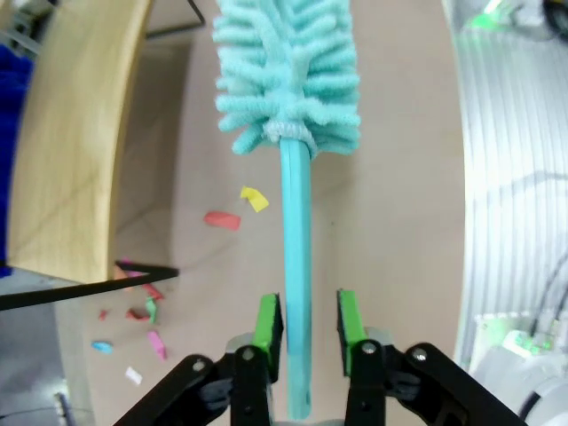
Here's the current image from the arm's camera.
[request] i need the depth for the surface at x=202, y=343
Answer in cm. Just the number.
[reply] 43.0
[request] As seen in the photo, which lies farther from the camera: the surface at x=67, y=253 or the surface at x=193, y=51?
[reply] surface at x=193, y=51
[request] What's the camera-distance offset of the surface at x=413, y=216 beyond the surface at x=266, y=95? Answer in cm. Just the number.
[reply] 27.4
[request] i need the depth for the surface at x=142, y=105
Answer in cm. Just the number.
[reply] 46.8
[request] Tell me the distance from the viewpoint to the surface at x=28, y=232. Answer in cm. Just the number.
[reply] 30.5
[request] Measure the surface at x=142, y=105 to the surface at x=193, y=51, straight line. Answer in cm. Just the number.
[reply] 12.0
[request] How far is the surface at x=413, y=216 away from the surface at x=266, y=95? Answer in cm. Just the number.
[reply] 32.7
